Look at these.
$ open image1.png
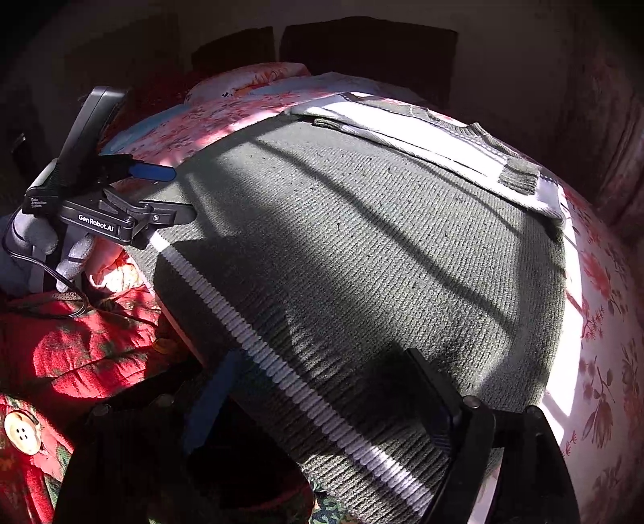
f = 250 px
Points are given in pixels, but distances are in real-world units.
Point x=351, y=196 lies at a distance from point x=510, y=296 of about 15 cm.
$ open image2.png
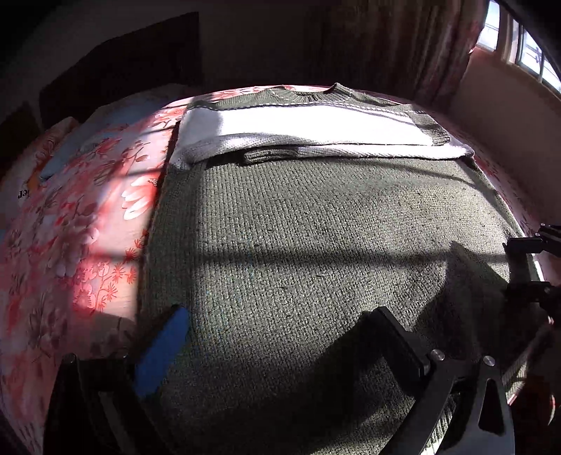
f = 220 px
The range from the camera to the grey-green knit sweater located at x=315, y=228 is 14 cm.
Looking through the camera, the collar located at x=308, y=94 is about 32 cm away.
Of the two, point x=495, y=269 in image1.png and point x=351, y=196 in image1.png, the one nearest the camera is point x=495, y=269 in image1.png.
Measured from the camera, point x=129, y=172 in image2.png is 20 cm away.
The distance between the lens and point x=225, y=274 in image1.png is 15 cm.
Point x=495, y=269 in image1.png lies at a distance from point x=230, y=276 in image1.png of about 19 cm.
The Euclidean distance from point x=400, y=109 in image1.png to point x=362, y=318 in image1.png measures 43 cm.
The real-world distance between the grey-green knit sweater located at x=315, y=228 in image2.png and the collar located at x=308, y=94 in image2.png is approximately 31 cm.
